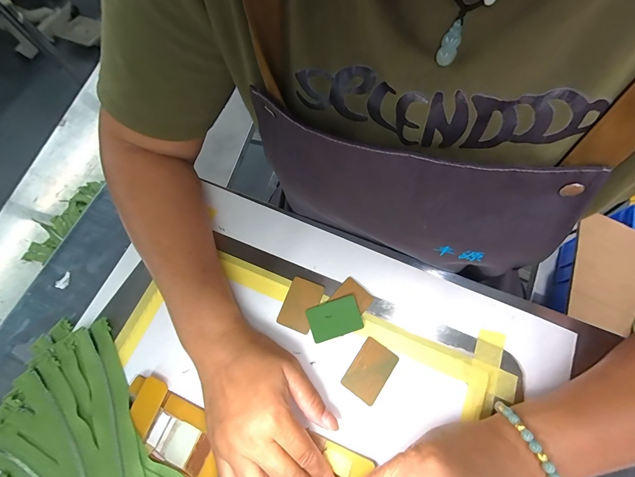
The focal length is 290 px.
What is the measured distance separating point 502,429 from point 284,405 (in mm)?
173

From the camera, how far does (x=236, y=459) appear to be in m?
0.221

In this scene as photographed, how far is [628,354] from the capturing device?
9.17 inches

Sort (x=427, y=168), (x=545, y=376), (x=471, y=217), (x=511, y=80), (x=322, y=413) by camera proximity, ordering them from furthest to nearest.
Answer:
(x=545, y=376) → (x=322, y=413) → (x=471, y=217) → (x=427, y=168) → (x=511, y=80)

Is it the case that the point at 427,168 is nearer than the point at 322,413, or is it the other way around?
the point at 427,168

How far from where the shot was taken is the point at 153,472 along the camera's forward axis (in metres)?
0.247

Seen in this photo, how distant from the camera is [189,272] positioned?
271 millimetres

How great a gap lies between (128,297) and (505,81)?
0.378 metres

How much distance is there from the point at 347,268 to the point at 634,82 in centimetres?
23.9

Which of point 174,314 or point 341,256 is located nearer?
point 174,314

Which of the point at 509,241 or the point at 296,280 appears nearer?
the point at 509,241

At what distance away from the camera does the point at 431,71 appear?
0.168m

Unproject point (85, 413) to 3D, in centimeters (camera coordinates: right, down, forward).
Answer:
(-21.9, 16.5, 27.5)

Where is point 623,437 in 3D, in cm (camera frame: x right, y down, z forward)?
(21.7, 14.1, 20.7)

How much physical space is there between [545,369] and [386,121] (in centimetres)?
27.2

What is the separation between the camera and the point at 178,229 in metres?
0.283

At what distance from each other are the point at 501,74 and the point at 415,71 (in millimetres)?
45

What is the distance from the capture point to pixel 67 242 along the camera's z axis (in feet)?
1.150

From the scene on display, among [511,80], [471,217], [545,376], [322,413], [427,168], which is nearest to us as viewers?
[511,80]

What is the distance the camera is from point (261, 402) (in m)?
0.228

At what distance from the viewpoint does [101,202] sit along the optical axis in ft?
1.185

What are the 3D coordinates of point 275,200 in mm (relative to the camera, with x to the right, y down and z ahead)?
(-75, -66, 515)

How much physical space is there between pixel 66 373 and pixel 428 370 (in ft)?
1.167
